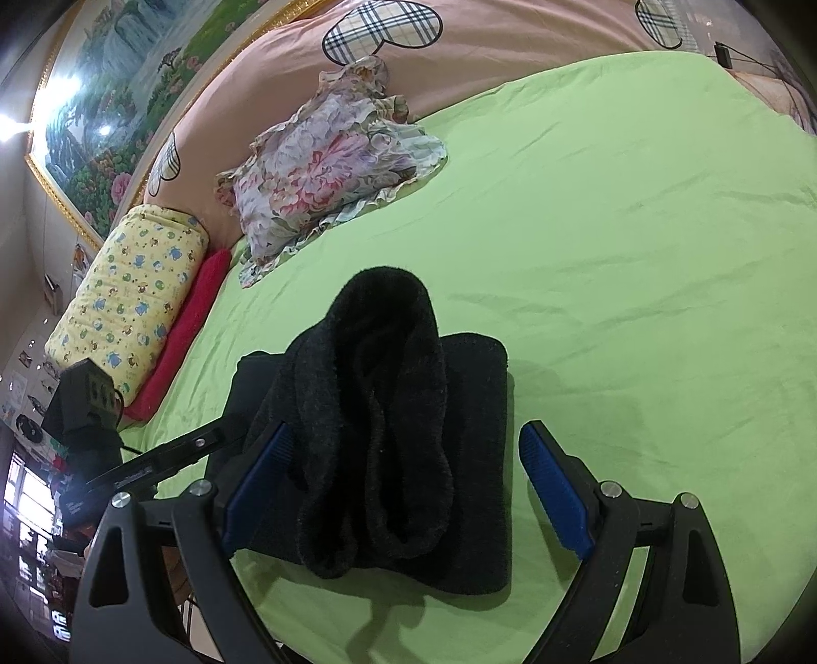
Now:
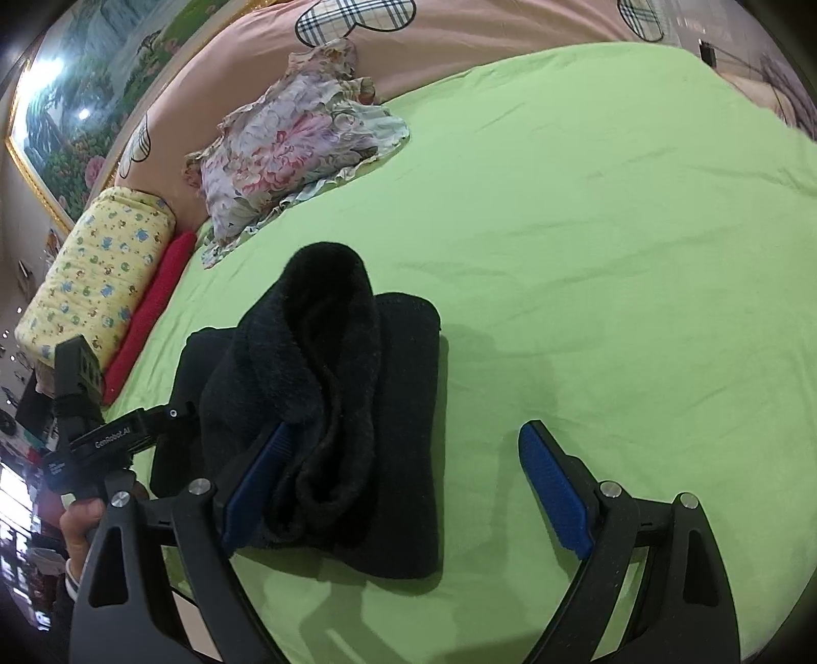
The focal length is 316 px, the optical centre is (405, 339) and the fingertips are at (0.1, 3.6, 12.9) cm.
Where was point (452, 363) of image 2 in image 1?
[517, 398]
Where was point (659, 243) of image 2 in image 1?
[698, 281]
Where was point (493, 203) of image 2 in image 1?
[542, 234]
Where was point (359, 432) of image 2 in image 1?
[434, 469]
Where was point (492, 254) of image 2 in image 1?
[547, 289]
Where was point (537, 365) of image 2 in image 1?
[597, 400]
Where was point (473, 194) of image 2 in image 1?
[521, 223]
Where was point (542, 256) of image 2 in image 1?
[594, 293]
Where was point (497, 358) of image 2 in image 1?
[560, 393]
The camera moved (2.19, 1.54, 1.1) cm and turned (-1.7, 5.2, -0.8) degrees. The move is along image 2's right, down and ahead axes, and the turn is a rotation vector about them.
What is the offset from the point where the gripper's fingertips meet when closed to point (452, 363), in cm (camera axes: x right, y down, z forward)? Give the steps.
Match in image 1: (517, 398)
Lens distortion: too large to triangulate
Depth by eye: about 15.2 cm
Right of the camera = (x - centre x) * depth / focal length = (452 - 405) * 15.2 / 316 = 2.3 cm
Down from the camera = (y - centre y) * depth / focal length = (363 - 339) * 15.2 / 316 = 1.2 cm
Offset = (right, down, depth) - fingertips = (2.3, 1.2, 15.2) - (0.1, 3.6, 12.9) = (2.2, -2.4, 2.3) cm
Is that point where the fingertips would close? no
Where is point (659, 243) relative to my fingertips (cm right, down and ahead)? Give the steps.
Match in image 1: (698, 281)
Lens distortion: too large to triangulate
Depth by eye: about 12.3 cm
Right of the camera: about 13.7 cm
Down from the camera: about -5.2 cm
Offset = (right, down, depth) - fingertips = (13.7, -5.2, 12.3) - (0.1, 3.6, 12.9) = (13.6, -8.8, -0.6) cm
Is that point where the fingertips would close? no
